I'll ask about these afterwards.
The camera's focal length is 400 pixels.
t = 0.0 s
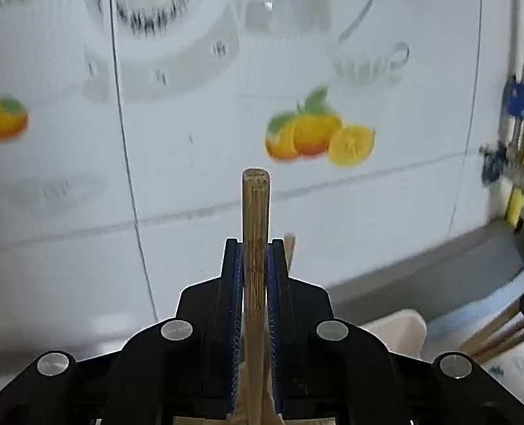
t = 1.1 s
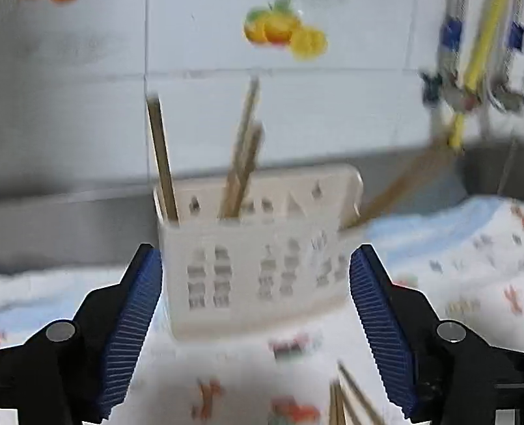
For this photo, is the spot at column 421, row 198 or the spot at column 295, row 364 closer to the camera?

the spot at column 295, row 364

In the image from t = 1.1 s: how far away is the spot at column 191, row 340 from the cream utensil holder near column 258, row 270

0.104 m

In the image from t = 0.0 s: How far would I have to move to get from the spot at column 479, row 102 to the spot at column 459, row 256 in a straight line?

0.177 m

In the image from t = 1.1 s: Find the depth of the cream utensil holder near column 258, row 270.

0.346 m

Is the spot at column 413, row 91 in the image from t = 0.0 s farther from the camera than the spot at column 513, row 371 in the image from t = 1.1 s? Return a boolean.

true

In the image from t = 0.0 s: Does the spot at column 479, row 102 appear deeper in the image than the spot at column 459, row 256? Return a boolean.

false

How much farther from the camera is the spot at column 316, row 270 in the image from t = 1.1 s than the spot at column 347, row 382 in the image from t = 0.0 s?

0.306 m

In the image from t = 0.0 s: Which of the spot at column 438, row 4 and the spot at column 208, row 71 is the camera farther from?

the spot at column 438, row 4

